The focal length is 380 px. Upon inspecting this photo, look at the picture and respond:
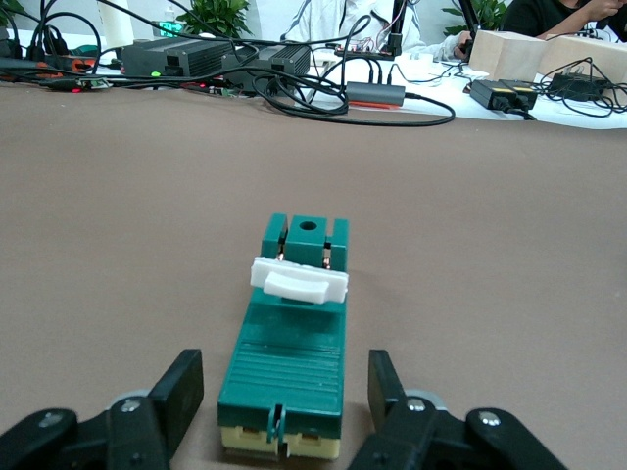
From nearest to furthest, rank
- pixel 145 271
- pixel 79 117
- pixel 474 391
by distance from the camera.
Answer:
pixel 474 391 → pixel 145 271 → pixel 79 117

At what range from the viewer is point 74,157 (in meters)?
0.367

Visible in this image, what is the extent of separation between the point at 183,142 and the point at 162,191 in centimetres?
12.0

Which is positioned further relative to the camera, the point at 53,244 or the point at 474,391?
the point at 53,244

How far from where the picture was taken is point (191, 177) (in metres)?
0.342

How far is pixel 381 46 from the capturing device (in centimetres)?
110.7

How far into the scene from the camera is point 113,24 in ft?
2.824

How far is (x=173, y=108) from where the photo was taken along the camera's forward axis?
52.5cm

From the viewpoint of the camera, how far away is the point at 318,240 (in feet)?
0.591

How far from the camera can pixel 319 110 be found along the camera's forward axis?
0.520m

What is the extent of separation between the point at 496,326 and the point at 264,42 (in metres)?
0.700

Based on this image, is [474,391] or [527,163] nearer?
[474,391]

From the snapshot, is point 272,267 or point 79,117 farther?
point 79,117

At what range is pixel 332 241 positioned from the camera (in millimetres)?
181

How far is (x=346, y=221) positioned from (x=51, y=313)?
0.527 ft

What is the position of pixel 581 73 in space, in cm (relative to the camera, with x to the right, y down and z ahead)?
(53.2, -33.2, 75.5)

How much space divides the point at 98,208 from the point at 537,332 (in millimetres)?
307

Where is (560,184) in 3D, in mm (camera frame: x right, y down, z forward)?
(241, -54, 371)

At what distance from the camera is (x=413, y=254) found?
0.844ft

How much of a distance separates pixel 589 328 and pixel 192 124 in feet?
1.451

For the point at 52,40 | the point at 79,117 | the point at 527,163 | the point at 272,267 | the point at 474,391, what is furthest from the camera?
the point at 52,40

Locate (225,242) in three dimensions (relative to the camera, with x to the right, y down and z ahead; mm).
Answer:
(-62, 2, 259)

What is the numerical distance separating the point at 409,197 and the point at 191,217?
0.593 ft
